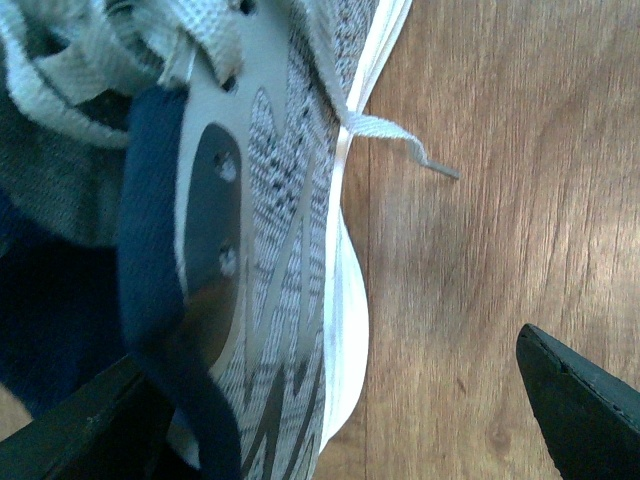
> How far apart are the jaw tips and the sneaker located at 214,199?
Around 5.7 cm.
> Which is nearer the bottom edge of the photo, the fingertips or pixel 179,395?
Pixel 179,395.
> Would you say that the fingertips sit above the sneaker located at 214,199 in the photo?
No.
